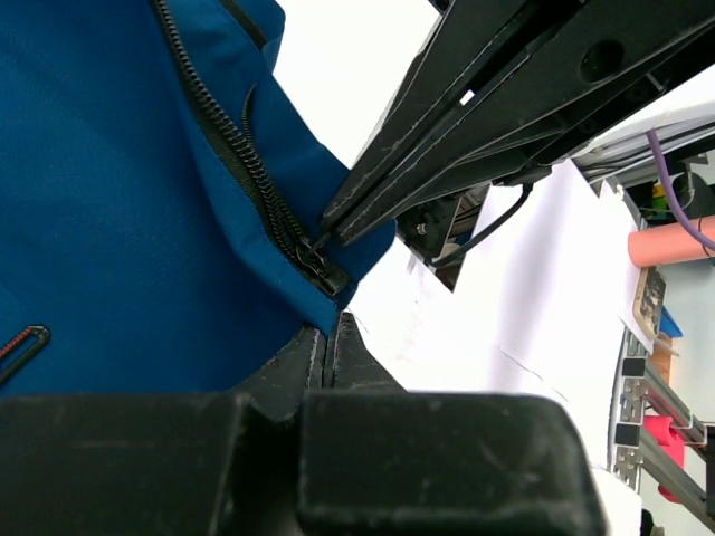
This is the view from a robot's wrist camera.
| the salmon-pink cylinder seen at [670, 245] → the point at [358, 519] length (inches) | 34.2 |
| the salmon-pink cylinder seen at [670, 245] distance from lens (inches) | 28.1 |
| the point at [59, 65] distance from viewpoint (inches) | 7.0 |
